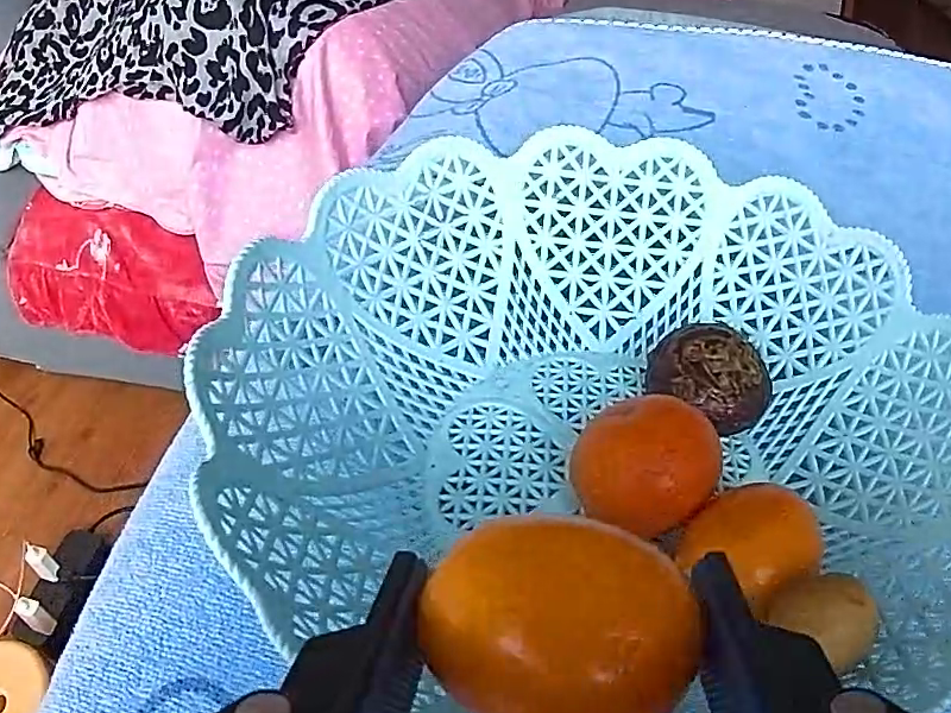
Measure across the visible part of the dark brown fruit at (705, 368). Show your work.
True span ≈ 4.0 cm
Edges: (660, 342), (768, 406)
Span in the image = √((768 - 660)² + (406 - 342)²) = 126 px
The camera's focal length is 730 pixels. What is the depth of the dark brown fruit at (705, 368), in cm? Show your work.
Depth = focal length × true span / span in the image = 730 × 4.0 / 126 = 23.2 cm
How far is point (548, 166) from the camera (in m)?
0.250
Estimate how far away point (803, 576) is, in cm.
15.8
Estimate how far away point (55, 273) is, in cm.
113.8
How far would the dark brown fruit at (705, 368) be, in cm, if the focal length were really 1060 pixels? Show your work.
Depth = focal length × true span / span in the image = 1060 × 4.0 / 126 = 33.7 cm
